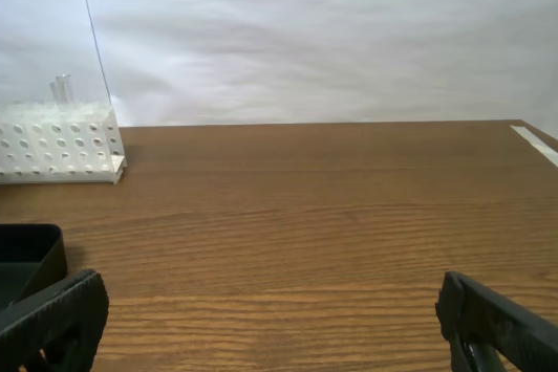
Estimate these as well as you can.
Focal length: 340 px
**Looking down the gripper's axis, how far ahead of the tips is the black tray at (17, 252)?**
0.184 m

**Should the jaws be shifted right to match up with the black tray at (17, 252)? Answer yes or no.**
no

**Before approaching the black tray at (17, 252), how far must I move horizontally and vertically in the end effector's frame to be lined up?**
0.251 m left, then 0.140 m down

